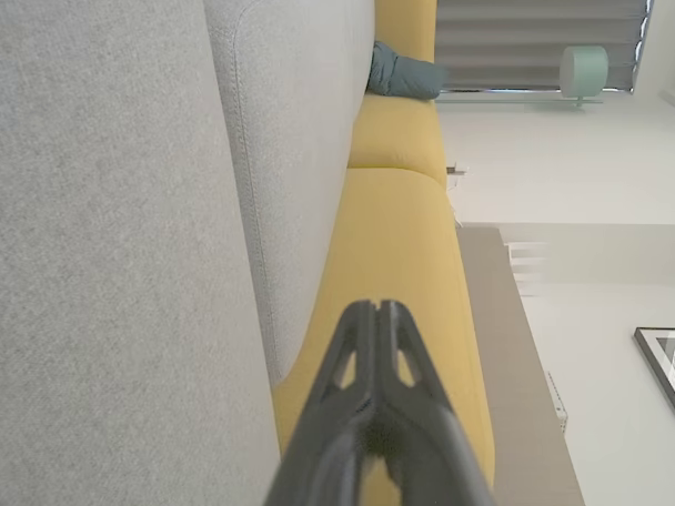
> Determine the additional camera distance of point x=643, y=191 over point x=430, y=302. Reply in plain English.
Point x=643, y=191 sits 1.18 metres further back.
